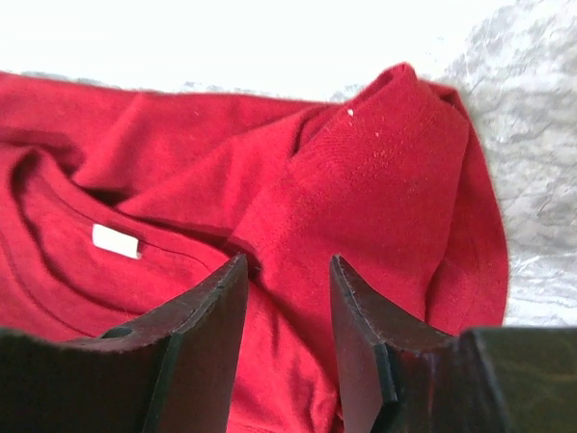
> am i right that the spot at (319, 237) is further from camera than the spot at (212, 416)
Answer yes or no.
yes
> Nearer to camera: the spot at (218, 274), or the spot at (268, 93)? Reply in plain English.
Of the two, the spot at (218, 274) and the spot at (268, 93), the one nearest the camera is the spot at (218, 274).
> What distance separates the spot at (97, 85) from the camera? Reply in plain English.
The camera sees the spot at (97, 85) at a depth of 22.2 centimeters.
> What's the depth of the spot at (346, 143) in this frame? Reply in plain English.
The distance from the camera to the spot at (346, 143) is 14.8 centimeters.
> How far from the camera would you say the spot at (146, 234) is? Reply in plain English.
Along the camera's viewing axis, the spot at (146, 234) is 22.3 centimeters out.
> Quick check: how far is the spot at (212, 416) from the spot at (319, 237)? Reply in plain English.
From the spot at (212, 416) to the spot at (319, 237) it is 9.4 centimeters.
> How distant is the spot at (218, 274) from the spot at (346, 143)? Reply in plain English.
The spot at (218, 274) lies at a distance from the spot at (346, 143) of about 7.0 centimeters.
> how far between the spot at (268, 93) and the spot at (146, 234)
Reply in plain English.
The direct distance between the spot at (268, 93) and the spot at (146, 234) works out to 10.8 centimeters.
